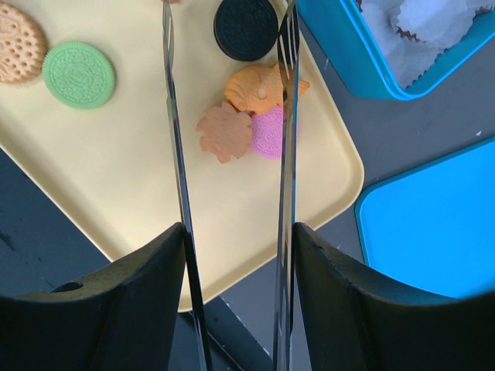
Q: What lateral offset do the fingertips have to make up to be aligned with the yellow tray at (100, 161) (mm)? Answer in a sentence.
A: The left/right displacement of the yellow tray at (100, 161) relative to the tool tip is 108 mm to the left.
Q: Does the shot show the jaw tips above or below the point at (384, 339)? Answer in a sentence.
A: The jaw tips appear above the point at (384, 339) in the shot.
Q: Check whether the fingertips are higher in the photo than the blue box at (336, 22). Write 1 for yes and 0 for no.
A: 0.
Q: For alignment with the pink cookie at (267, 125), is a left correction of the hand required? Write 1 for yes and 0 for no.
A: 0
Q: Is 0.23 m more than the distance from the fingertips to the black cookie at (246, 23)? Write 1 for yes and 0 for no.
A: 1
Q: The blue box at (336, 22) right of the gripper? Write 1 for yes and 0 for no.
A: 1
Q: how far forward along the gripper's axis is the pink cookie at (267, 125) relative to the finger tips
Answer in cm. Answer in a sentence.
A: The axial distance from the jaws to the pink cookie at (267, 125) is 11.3 cm.
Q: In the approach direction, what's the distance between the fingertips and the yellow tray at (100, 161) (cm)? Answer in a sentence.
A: Only counting the approach direction, the yellow tray at (100, 161) is forward of the fingertip plane by 8.3 cm.
